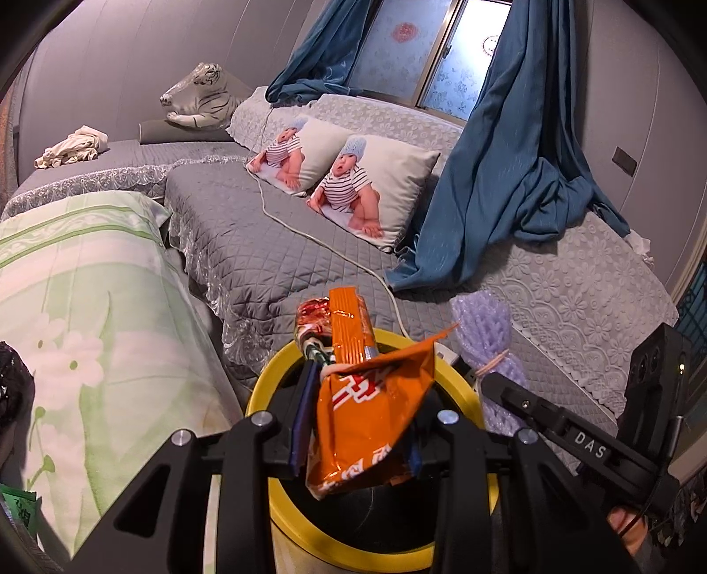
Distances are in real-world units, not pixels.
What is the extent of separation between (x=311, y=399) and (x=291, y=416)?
1.3 centimetres

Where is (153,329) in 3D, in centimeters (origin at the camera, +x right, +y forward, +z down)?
(-19.2, 20.7, 2.8)

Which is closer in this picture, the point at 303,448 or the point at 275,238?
the point at 303,448

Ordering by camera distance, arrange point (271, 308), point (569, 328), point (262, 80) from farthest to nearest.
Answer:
1. point (262, 80)
2. point (569, 328)
3. point (271, 308)

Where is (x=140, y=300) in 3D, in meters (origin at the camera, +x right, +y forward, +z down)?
(-0.224, 0.221, 0.000)

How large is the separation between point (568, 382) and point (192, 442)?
3.003 ft

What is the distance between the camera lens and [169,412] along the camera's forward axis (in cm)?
15.5

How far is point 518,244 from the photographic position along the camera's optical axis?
717 mm

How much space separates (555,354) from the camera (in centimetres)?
68.4

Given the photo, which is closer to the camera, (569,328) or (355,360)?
(355,360)

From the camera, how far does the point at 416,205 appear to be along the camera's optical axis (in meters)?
0.840

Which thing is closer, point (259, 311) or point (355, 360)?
point (355, 360)

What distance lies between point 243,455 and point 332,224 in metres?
0.865

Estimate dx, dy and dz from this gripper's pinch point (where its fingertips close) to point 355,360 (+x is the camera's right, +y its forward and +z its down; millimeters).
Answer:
(1, -12, -8)

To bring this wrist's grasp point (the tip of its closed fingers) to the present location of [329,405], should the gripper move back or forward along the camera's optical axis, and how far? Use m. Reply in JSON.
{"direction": "back", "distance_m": 0.040}

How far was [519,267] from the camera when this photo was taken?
72.9 centimetres

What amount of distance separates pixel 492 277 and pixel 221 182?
1005 millimetres

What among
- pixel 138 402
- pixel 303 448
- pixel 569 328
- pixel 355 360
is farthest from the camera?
pixel 569 328

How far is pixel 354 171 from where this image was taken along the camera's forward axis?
0.853 m

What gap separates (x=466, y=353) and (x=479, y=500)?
15.3cm

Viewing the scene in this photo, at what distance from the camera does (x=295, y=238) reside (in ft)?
2.267

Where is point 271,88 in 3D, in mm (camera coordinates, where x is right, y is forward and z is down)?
(-500, 1225, -1287)

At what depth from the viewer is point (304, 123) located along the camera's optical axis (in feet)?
3.365

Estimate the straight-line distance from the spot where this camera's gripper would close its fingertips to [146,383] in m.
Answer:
0.167

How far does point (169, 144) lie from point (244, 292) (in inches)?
59.68

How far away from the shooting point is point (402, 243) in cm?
86.7

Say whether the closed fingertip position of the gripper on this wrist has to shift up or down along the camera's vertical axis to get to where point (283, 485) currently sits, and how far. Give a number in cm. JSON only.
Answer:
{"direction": "down", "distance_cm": 10.6}
